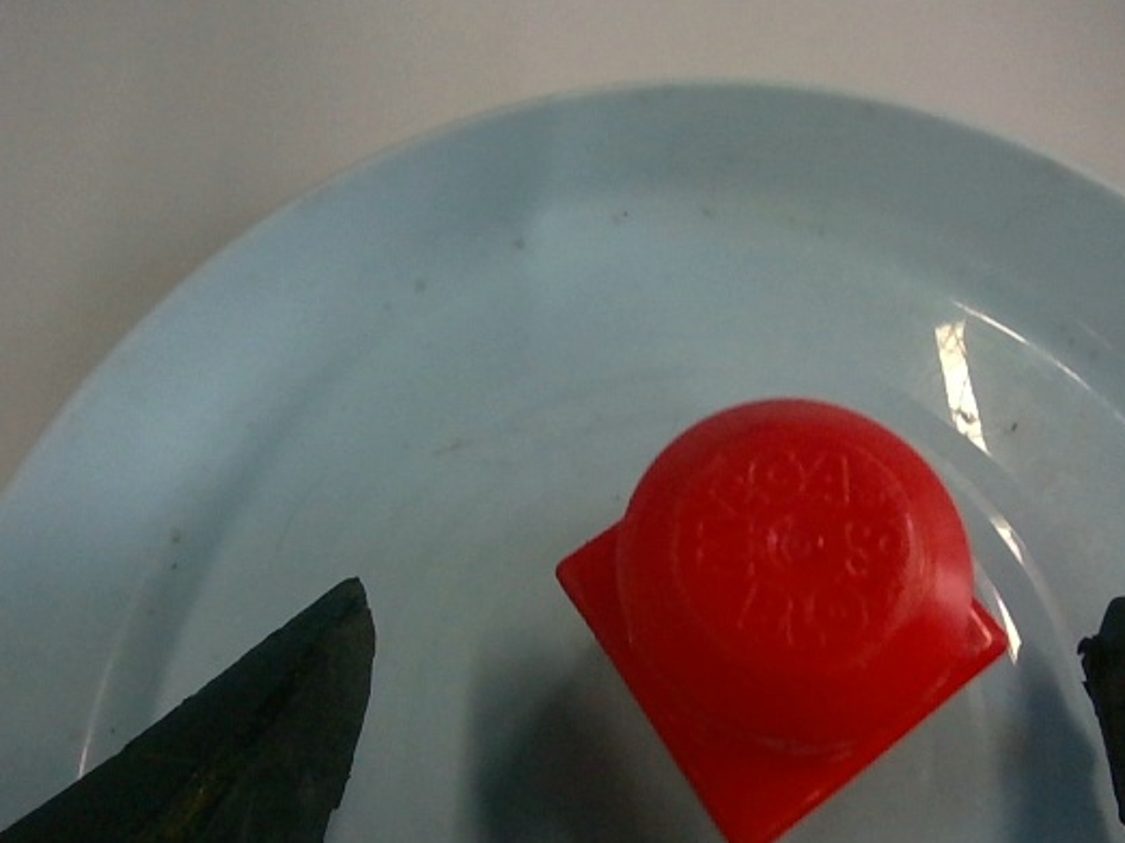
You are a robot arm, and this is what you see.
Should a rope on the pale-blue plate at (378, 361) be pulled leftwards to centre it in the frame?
No
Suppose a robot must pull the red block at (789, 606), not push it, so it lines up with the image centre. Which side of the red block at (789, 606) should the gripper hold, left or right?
Left
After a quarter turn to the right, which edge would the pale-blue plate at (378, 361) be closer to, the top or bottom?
Top
